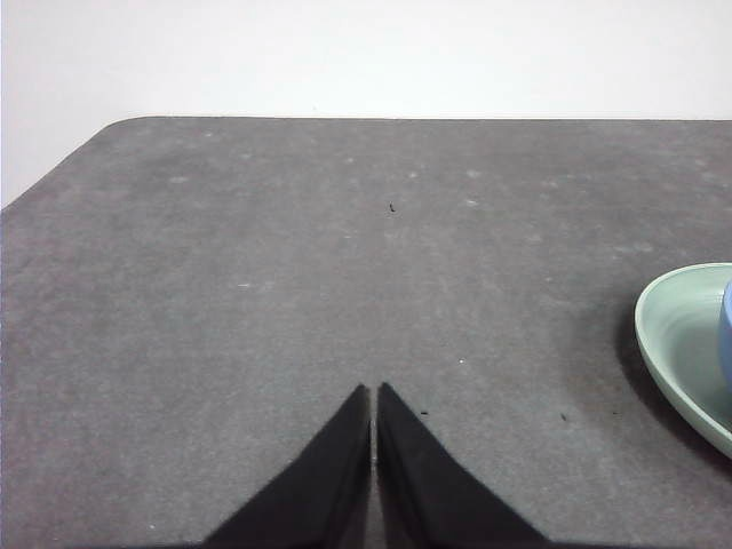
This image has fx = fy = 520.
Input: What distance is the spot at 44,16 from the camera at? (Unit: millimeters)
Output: Approx. 609 millimeters
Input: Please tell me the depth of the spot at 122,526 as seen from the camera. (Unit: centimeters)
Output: Approx. 21.7 centimeters
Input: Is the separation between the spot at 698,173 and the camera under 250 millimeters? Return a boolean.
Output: False
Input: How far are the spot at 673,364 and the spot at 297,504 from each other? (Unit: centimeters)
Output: Approx. 29.7 centimeters
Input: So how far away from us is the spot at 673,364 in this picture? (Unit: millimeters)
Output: Approx. 306 millimeters
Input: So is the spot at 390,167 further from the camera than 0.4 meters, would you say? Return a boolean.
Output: True
